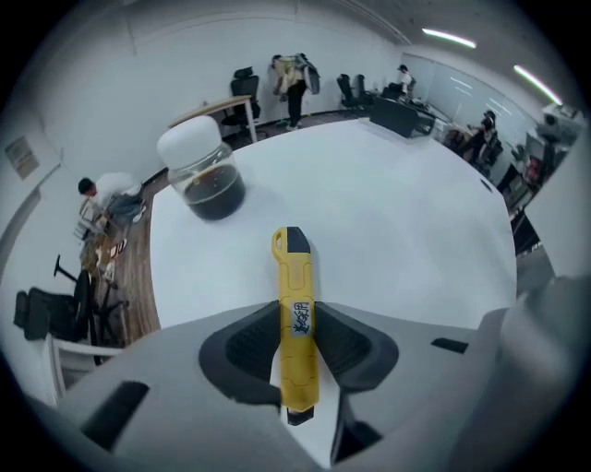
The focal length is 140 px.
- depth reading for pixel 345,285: 11.5 centimeters
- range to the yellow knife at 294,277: 10.2 centimeters
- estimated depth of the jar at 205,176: 11.4 centimeters
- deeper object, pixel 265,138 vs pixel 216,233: Pixel 265,138
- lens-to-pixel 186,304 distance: 10.7 centimeters
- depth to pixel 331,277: 12.0 centimeters
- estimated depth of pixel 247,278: 12.2 centimeters
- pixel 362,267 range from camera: 12.3 centimeters
